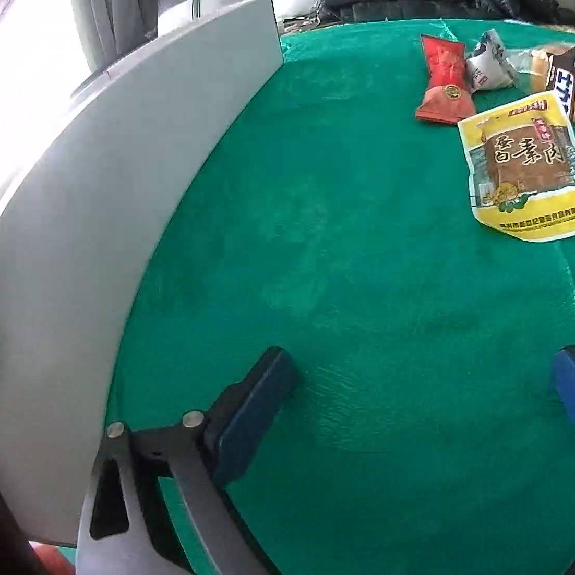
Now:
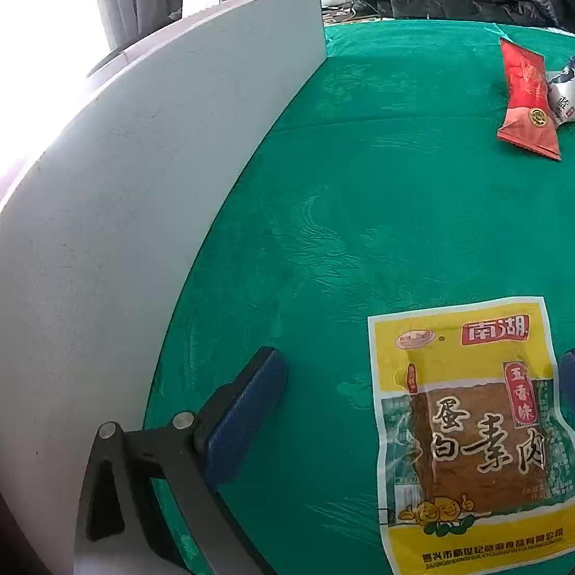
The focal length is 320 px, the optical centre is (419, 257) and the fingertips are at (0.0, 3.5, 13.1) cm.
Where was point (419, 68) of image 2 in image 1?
[361, 63]
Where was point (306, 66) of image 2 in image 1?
[261, 72]
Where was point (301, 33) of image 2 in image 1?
[256, 45]
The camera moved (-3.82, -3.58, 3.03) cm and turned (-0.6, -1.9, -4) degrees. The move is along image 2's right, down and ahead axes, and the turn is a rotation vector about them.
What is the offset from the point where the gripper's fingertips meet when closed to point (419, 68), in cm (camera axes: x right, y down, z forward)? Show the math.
Match in image 1: (361, 63)
Lens distortion: too large to triangulate
Depth by eye ~ 25.9 cm
Right of the camera ~ -0.1 cm
Down from the camera ~ -17.5 cm
Offset = (right, down, depth) - fingertips = (-0.1, -17.5, 25.9) - (0.0, 3.5, 13.1) = (-0.1, -21.0, 12.8) cm
If I closed now, would that point be between the fingertips? no
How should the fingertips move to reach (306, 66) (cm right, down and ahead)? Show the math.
Match in image 1: (261, 72)
Lens distortion: too large to triangulate
Depth by eye ~ 23.8 cm
Right of the camera ~ -10.3 cm
Down from the camera ~ -17.3 cm
Offset = (right, down, depth) - fingertips = (-10.3, -17.3, 23.8) - (0.0, 3.5, 13.1) = (-10.3, -20.8, 10.7) cm
If I closed now, would that point be between the fingertips? no
